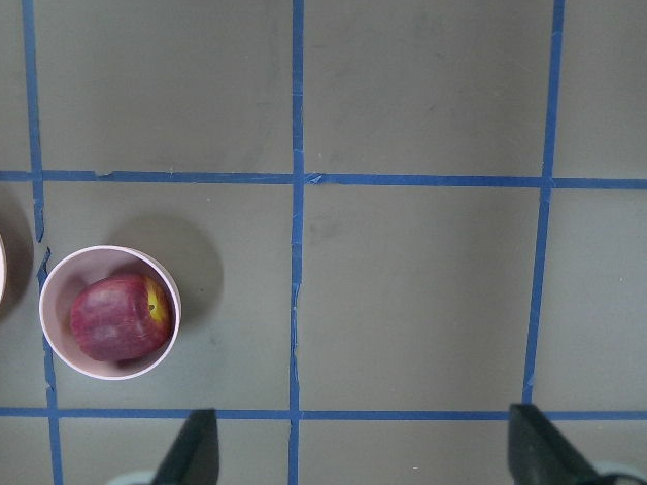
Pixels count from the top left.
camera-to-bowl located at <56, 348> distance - 41.1 centimetres
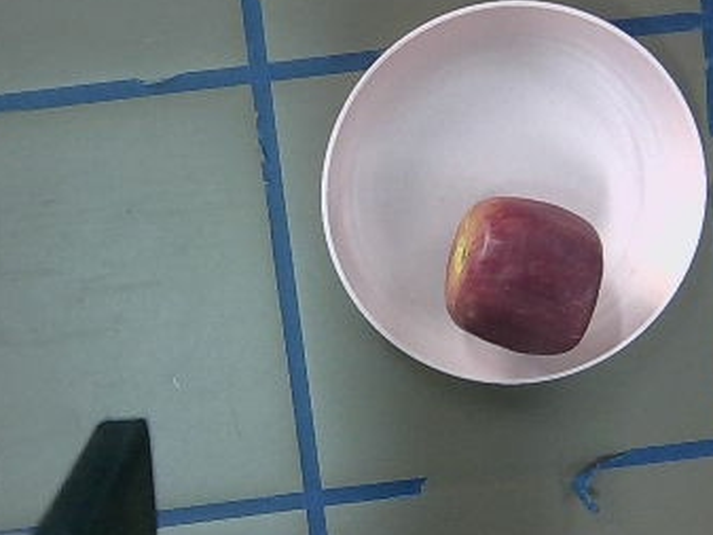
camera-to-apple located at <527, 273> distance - 45.3 centimetres
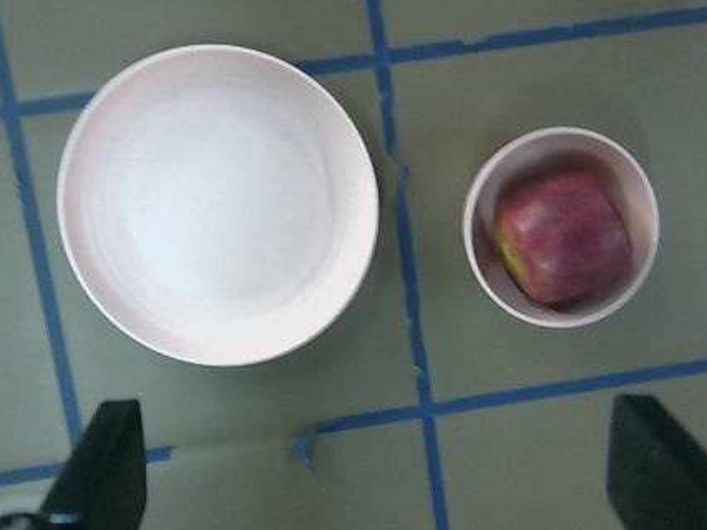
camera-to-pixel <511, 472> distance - 55.9 centimetres
